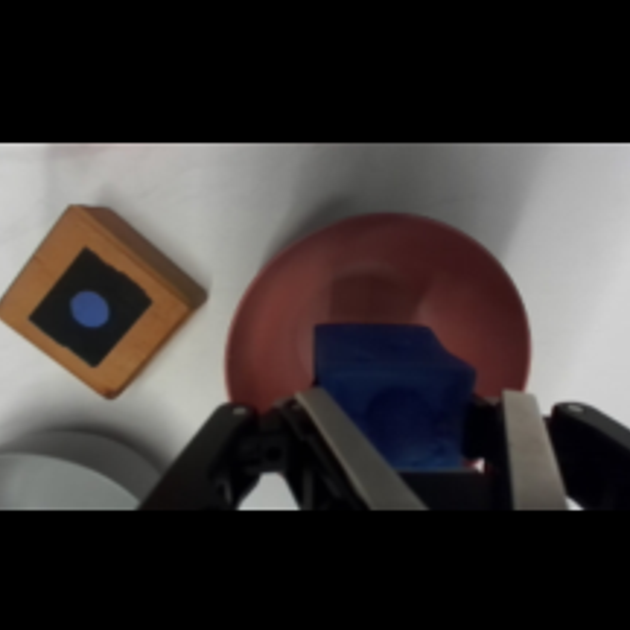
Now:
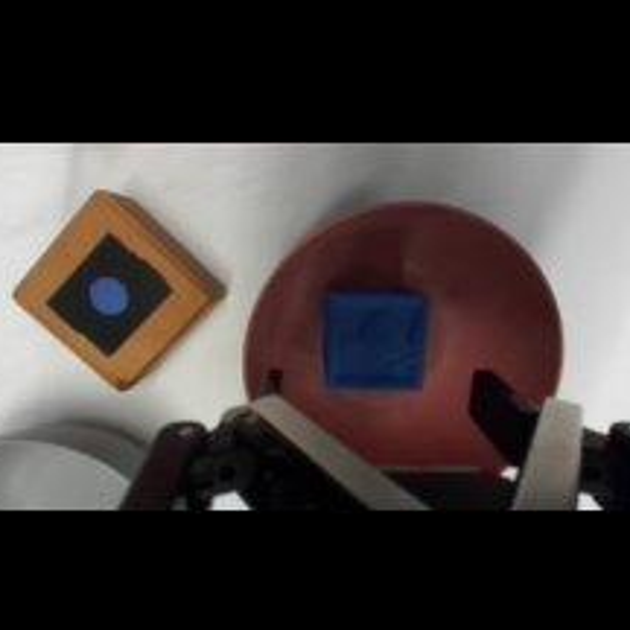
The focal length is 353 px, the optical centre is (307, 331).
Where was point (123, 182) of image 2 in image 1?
[97, 189]
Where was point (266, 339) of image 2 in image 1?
[248, 344]
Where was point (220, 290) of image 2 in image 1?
[200, 295]
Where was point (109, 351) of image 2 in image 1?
[94, 362]
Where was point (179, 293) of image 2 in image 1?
[159, 303]
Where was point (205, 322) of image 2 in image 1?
[188, 327]
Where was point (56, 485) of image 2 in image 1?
[53, 489]
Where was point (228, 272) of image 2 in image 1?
[208, 276]
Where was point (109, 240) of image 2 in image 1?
[86, 254]
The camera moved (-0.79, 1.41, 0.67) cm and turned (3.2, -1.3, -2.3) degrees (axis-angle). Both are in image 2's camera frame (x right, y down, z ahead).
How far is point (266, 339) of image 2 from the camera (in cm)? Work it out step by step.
Match in image 1: (248, 344)
Lens distortion: small
With the camera's turn undone = (248, 344) rotated by (-3.2, 1.3, 2.3) degrees = (255, 361)
Parallax in y = 361 - 339 = 22 px
Pixels from centre = 361 - 331 = 30 px
Depth = (focal length * move down - pixels from centre * move ahead) / parallax = (353 * 1.41 - 30 * 0.67) / 22 = (497.73 - 20.1) / 22 = 477.63 / 22 = 21.7 cm
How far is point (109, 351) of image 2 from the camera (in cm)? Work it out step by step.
Match in image 1: (94, 362)
Lens distortion: small
With the camera's turn undone = (94, 362) rotated by (-3.2, 1.3, 2.3) degrees = (102, 373)
Parallax in y = 373 - 351 = 22 px
Pixels from centre = 373 - 331 = 42 px
Depth = (focal length * move down - pixels from centre * move ahead) / parallax = (353 * 1.41 - 42 * 0.67) / 22 = (497.73 - 28.14) / 22 = 469.59 / 22 = 21.3 cm
